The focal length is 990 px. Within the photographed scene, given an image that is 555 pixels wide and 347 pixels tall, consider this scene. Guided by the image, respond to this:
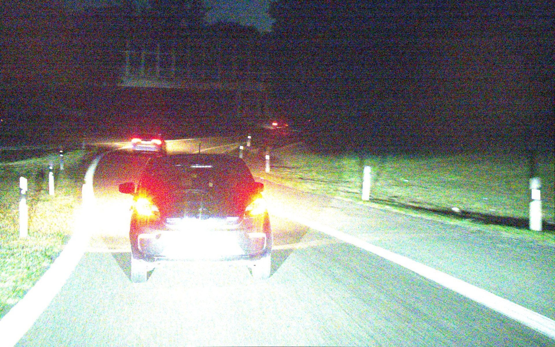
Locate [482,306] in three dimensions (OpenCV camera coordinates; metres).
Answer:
(2.04, 1.34, 9.73)

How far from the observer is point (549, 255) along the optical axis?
47.5 feet

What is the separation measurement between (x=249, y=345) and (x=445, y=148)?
1632 inches

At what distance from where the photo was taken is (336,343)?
7.82 m

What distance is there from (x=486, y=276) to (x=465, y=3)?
122 feet

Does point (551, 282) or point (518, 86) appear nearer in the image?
point (551, 282)

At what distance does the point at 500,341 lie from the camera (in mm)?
7962

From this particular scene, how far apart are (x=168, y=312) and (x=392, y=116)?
45.7 meters

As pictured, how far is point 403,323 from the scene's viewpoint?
864 cm

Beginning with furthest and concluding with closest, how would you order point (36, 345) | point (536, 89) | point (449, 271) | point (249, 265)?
point (536, 89) > point (449, 271) > point (249, 265) > point (36, 345)

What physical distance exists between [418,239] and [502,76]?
31057 mm

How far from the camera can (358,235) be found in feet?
57.6

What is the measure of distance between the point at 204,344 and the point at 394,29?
41341 millimetres

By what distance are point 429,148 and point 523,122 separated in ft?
15.7

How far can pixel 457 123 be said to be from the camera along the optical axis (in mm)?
54030

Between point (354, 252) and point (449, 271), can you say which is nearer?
point (449, 271)

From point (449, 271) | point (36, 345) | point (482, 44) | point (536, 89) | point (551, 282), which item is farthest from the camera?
point (536, 89)

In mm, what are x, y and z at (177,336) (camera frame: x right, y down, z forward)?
(-816, 1368, 8194)

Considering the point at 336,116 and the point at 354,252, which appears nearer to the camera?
the point at 354,252

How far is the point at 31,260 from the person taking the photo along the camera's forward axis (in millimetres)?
13245

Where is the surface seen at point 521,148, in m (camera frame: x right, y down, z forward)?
(11.56, -1.01, 46.64)

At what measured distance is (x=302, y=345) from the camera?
7.83 m

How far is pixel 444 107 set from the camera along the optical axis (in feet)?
172
